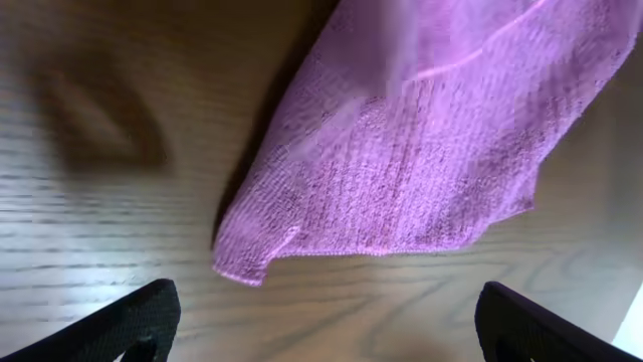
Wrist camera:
Tell the distance of the fingers tips to the cloth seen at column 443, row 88. About 0.136 meters
